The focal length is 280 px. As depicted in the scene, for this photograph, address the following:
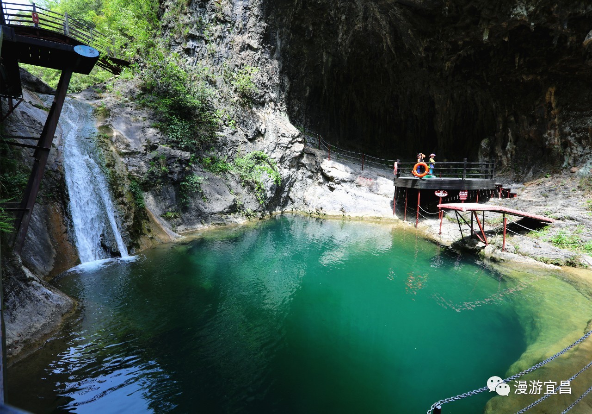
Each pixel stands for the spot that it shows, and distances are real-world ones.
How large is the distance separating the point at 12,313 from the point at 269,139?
16.5 meters

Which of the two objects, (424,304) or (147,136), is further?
(147,136)

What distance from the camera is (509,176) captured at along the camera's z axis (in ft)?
64.1

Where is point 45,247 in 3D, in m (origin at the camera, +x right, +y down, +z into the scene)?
(-7.10, 1.16, 7.99)

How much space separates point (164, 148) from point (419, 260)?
12518mm

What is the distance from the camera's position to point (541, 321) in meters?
6.57

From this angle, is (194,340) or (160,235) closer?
(194,340)

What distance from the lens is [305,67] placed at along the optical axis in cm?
2294

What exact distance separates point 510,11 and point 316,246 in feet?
52.7

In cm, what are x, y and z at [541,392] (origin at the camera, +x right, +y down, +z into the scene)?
(371, 279, 426)

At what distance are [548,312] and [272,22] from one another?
22.3m

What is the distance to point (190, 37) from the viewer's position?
18859 mm

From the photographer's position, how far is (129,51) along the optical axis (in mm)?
17250

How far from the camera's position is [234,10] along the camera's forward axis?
64.3 ft

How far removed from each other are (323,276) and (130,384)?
19.8 ft

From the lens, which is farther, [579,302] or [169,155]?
[169,155]

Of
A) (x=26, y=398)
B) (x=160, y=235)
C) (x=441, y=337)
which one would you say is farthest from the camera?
(x=160, y=235)

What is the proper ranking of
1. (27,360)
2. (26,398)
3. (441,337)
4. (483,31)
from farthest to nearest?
1. (483,31)
2. (441,337)
3. (27,360)
4. (26,398)

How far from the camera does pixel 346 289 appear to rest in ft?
27.5

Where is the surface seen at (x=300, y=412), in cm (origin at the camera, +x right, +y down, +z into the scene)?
(7, 294, 405)

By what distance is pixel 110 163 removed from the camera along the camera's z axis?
1169 cm

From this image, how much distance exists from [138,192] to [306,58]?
17.2m

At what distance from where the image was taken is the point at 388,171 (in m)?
22.7
